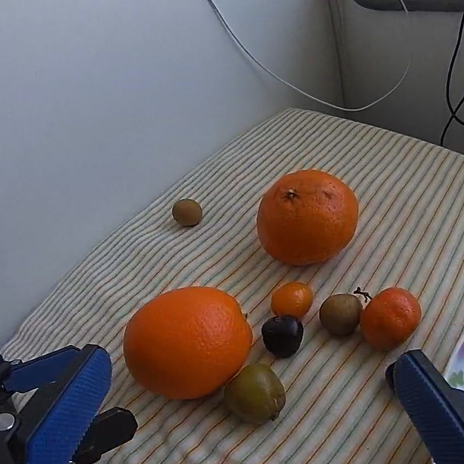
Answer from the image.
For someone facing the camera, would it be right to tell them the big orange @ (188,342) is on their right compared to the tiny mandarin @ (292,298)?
Yes.

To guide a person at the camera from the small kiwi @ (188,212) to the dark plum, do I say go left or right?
Right.

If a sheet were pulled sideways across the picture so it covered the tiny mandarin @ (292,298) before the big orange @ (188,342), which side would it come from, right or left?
Right.

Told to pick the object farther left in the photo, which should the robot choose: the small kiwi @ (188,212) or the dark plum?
The small kiwi.

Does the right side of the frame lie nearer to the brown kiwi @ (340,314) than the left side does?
Yes.

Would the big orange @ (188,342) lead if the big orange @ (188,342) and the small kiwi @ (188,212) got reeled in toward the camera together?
Yes.

